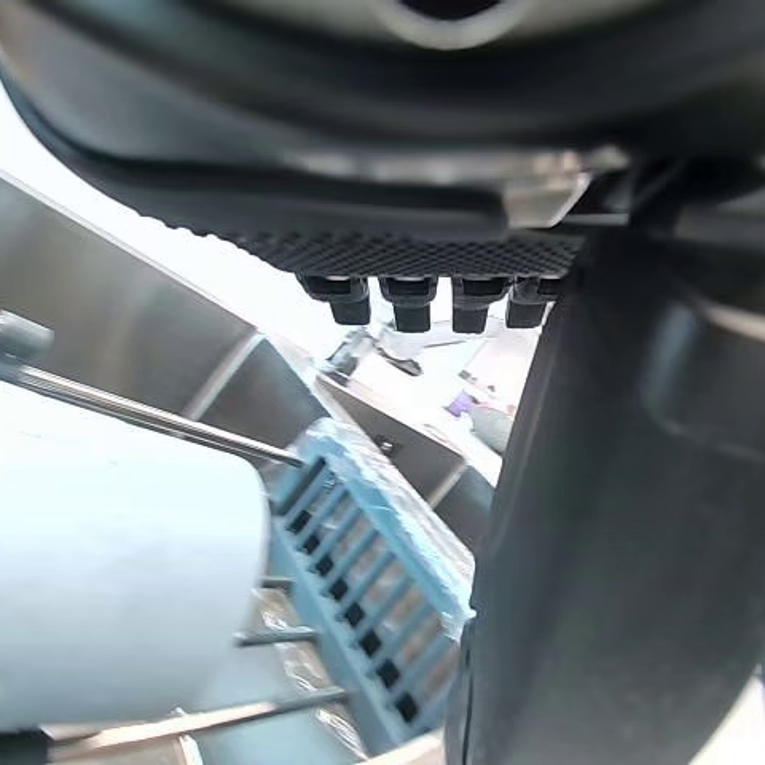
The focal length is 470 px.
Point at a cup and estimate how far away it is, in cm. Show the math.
Pixel: (61, 541)
Opposite edges: (85, 410), (85, 722)
Span in the image = 722 − 410 = 312 px
True span ≈ 7.2 cm
Distance from the camera = focal length × true span / span in the image = 470 × 7.2 / 312 = 10.8 cm
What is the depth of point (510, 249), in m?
0.066
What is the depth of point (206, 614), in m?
0.114
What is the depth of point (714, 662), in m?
0.050
